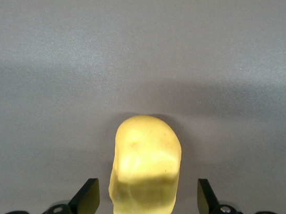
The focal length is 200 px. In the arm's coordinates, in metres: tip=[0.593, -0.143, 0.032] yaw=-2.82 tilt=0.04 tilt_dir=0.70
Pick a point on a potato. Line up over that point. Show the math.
Potato: at (145, 170)
Going straight down, the gripper lands at: (148, 194)
Error right in the picture ≈ 0.000 m
Error up in the picture ≈ 0.026 m
Picture right, in the arm's axes = (cos(yaw), sin(yaw)) = (cos(-2.82), sin(-2.82)) = (-0.949, -0.316)
Picture up, in the arm's axes = (-sin(yaw), cos(yaw)) = (0.316, -0.949)
Move = error right · picture right + error up · picture up = 0.000 · (-0.949, -0.316) + 0.026 · (0.316, -0.949) = (0.008, -0.025) m
New position = tip + move = (0.593, -0.143) + (0.008, -0.025) = (0.601, -0.168) m
Distance to move = √(0.008² + (-0.025)²) = 0.026 m
Lined up already (within 0.02 m)? 0.026 ≥ 0.02, so no
